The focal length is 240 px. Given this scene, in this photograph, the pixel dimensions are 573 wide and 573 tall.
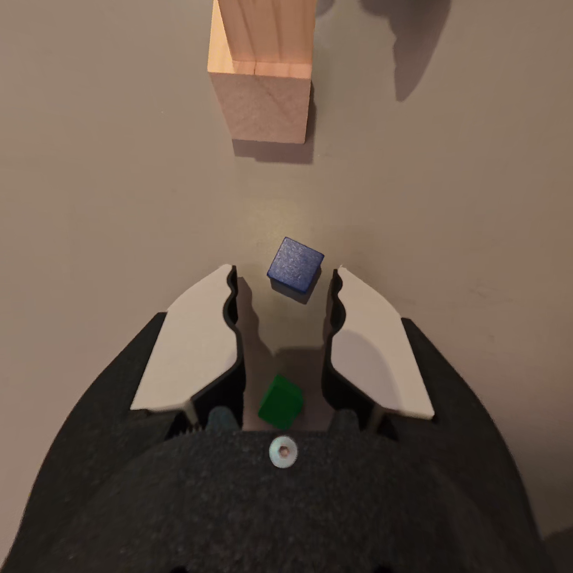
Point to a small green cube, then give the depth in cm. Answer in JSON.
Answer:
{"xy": [280, 403], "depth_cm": 13.7}

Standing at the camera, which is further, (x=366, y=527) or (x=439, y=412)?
(x=439, y=412)

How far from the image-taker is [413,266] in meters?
0.160

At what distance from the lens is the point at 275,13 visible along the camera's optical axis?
0.095 metres

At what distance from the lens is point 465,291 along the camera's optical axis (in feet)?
0.520

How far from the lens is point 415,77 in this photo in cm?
16.6

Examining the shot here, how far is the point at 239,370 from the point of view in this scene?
7.1 cm

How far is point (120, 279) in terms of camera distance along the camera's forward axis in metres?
0.162

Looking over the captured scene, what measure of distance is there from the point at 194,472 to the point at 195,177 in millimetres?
168

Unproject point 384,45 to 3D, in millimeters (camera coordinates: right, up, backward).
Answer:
(68, 167, -167)

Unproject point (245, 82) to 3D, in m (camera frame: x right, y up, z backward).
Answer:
(-0.021, 0.102, -0.120)

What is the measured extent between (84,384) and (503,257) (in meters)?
0.289

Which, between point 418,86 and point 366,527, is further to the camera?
point 418,86

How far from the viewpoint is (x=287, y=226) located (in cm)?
16.2

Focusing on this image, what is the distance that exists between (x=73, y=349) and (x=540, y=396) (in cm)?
30.6

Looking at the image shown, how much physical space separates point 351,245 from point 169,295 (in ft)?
0.414

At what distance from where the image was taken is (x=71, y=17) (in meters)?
0.170

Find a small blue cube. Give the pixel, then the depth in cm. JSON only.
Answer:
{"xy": [294, 268], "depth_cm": 13.3}

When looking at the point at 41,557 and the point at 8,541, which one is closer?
the point at 41,557
